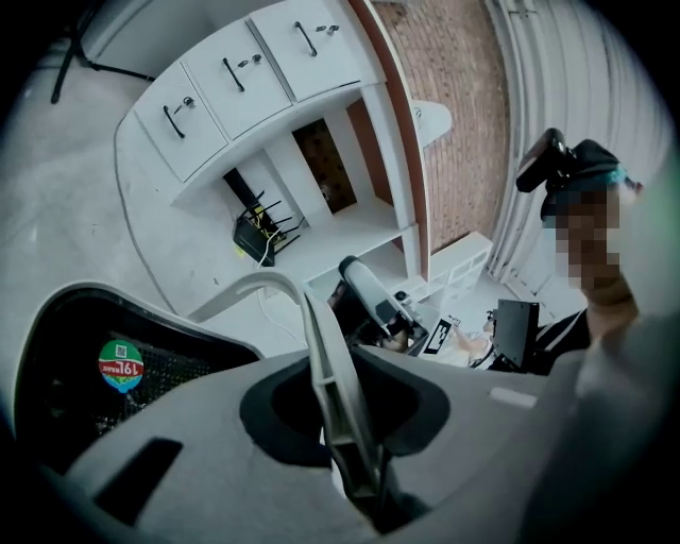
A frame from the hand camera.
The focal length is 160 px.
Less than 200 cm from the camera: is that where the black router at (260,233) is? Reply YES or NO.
YES
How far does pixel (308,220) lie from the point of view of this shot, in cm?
90.6 cm
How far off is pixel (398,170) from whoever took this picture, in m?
0.463 m
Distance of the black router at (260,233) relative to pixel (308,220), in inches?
11.0 in
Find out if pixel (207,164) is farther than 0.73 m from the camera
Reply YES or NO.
NO
